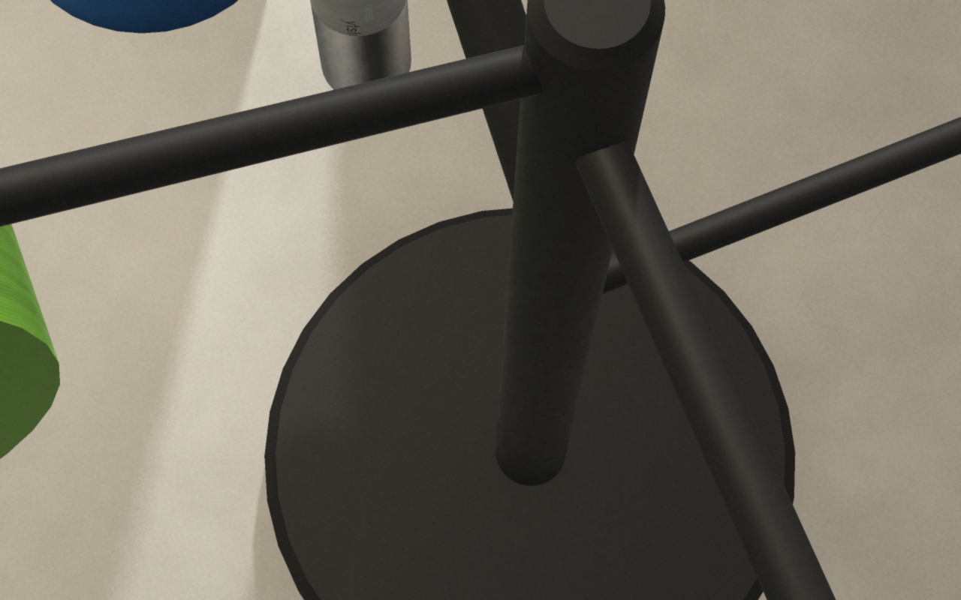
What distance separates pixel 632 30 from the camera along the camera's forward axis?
22.2 centimetres

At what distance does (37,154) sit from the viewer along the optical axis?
482 millimetres

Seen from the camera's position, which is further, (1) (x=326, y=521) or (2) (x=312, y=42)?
(2) (x=312, y=42)

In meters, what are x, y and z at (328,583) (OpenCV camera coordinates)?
(-0.036, 0.067, 0.432)

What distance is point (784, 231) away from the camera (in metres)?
0.477

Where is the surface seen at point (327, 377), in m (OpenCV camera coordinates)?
(-0.038, 0.019, 0.448)

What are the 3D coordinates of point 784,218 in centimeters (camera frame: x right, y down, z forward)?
(5.5, -1.5, 32.9)

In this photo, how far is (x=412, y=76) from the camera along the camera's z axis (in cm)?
22.8

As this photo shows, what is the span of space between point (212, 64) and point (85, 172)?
0.282m

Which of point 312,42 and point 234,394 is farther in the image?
point 312,42

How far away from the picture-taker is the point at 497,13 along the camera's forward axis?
0.959 ft

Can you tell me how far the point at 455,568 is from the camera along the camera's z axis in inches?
17.07

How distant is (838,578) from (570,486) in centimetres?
7.1

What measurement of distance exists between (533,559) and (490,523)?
0.013 metres

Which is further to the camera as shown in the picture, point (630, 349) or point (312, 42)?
point (312, 42)

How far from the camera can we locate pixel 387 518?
0.437 meters

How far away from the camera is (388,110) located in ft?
0.742

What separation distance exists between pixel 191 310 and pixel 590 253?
0.203 meters

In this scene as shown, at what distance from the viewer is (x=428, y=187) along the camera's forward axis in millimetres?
480

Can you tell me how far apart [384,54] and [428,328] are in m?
0.081

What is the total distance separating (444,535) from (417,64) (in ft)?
0.433
